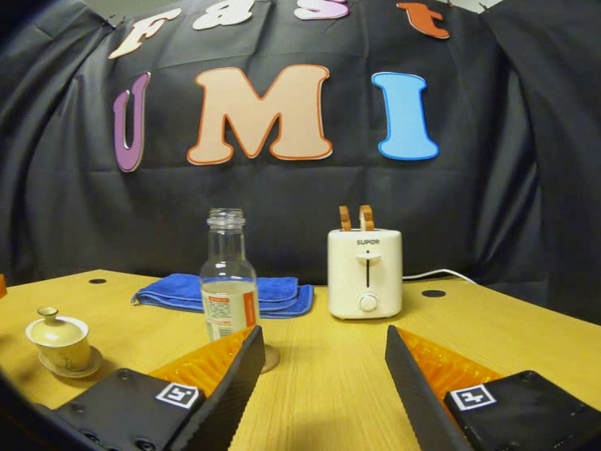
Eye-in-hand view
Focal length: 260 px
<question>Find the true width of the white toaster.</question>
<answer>119mm</answer>
